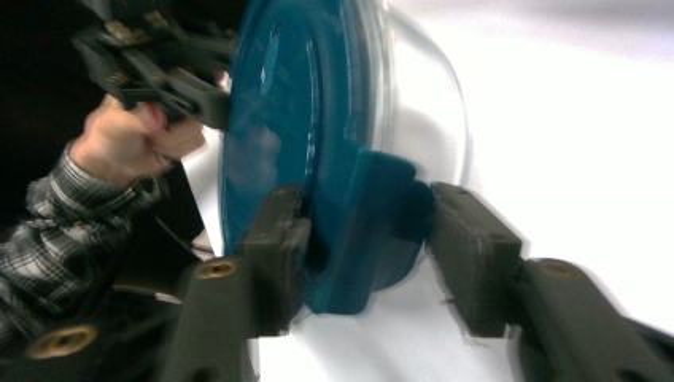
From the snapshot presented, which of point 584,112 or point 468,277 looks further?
point 584,112

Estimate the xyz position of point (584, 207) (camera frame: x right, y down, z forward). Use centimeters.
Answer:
(9.6, 0.7, 13.3)

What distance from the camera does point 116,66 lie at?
0.219m

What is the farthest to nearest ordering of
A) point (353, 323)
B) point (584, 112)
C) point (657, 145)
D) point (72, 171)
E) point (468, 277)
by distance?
point (72, 171) → point (353, 323) → point (584, 112) → point (657, 145) → point (468, 277)

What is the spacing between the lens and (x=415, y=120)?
8.28 inches

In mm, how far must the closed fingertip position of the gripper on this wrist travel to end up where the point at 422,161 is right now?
94

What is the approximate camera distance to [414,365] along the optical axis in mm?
154

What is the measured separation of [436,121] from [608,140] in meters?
0.083

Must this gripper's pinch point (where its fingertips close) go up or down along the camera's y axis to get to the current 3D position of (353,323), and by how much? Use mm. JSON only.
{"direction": "down", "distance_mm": 64}

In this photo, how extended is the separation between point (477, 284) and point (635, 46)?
14.5 centimetres

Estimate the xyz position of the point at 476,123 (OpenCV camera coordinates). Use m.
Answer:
(0.073, -0.035, 0.181)

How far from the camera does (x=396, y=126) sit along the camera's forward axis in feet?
0.719

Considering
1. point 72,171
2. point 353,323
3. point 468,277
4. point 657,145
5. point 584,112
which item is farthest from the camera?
point 72,171

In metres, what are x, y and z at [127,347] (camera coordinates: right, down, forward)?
(-0.034, 0.026, 0.056)

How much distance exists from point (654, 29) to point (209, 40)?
0.825 ft

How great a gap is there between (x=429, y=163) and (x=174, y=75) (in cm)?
15.8

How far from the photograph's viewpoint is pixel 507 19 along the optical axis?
19.3 cm

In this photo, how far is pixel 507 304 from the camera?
0.071 meters

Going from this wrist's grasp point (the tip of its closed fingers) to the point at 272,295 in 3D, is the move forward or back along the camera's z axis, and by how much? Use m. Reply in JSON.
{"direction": "back", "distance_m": 0.043}

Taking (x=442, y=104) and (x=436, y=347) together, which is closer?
(x=436, y=347)

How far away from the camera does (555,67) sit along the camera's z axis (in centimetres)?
16.4

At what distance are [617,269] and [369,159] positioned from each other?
0.343ft

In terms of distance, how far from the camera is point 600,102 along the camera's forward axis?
5.69 inches

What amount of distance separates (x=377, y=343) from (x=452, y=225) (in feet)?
0.364

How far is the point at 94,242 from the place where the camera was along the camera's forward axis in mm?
339

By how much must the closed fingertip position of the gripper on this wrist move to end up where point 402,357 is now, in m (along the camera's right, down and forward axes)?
(0.022, 0.070, 0.046)
